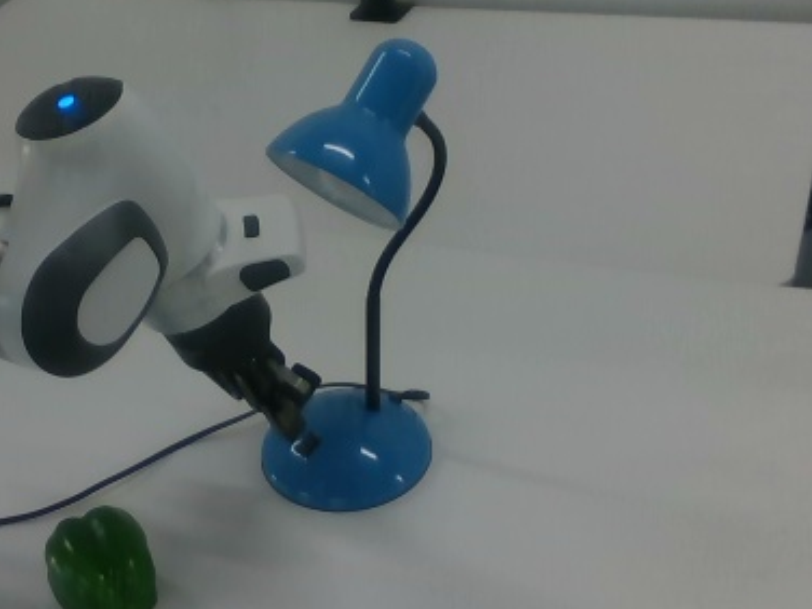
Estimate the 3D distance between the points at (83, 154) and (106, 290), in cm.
8.0
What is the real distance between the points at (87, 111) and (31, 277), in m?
0.103
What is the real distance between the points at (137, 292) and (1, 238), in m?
0.086
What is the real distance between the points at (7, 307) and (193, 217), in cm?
14.2
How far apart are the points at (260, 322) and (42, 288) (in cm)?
20.7
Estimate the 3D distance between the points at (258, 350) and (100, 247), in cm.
19.1
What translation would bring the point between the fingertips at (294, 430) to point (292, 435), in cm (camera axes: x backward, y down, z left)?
1.2, 0.2, 0.2
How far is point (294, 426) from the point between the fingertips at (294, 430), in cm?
2.4
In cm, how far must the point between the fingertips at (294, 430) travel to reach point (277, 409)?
5.2
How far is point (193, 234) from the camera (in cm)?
83.2
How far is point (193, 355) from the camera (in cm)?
90.3
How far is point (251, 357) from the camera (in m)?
0.909
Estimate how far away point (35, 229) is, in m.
0.757
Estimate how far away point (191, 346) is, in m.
0.895
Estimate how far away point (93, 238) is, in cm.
76.0
